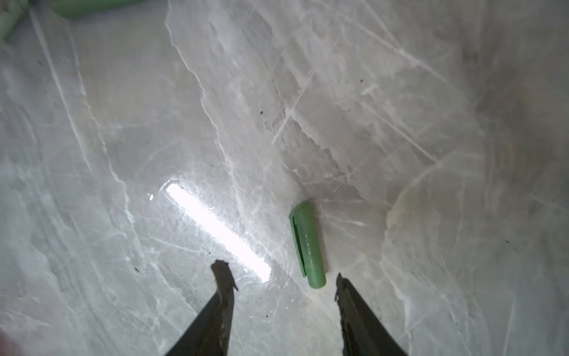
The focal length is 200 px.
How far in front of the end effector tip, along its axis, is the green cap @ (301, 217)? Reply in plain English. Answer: The forward offset of the green cap @ (301, 217) from the gripper's fingertips along the gripper's axis is 5.0 cm.
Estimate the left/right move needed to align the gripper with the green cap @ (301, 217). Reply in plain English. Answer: The side offset from the fingertips to the green cap @ (301, 217) works out to 1.3 cm to the right.
